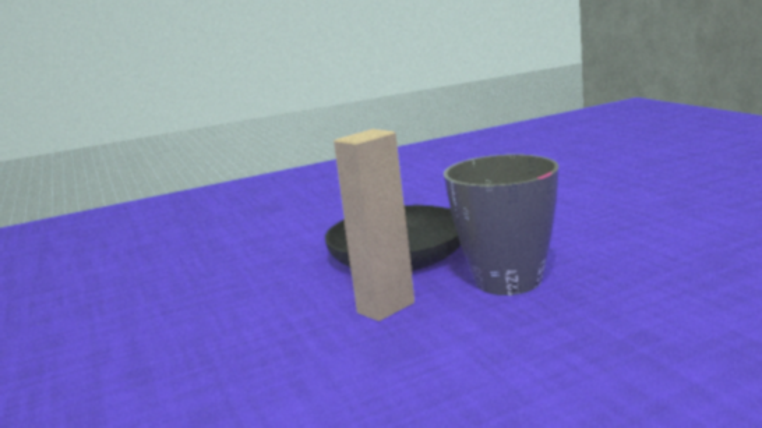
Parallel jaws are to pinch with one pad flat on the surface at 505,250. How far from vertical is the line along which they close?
78°
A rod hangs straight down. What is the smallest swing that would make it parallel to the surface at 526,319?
90°
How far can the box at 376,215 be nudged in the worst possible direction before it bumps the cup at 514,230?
0.9 in
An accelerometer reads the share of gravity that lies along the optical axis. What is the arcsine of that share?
18°
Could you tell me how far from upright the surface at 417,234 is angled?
90°
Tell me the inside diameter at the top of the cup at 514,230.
2.2 in
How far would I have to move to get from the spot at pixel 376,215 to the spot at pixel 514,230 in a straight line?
2.7 in
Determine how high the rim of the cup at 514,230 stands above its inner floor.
2.4 in
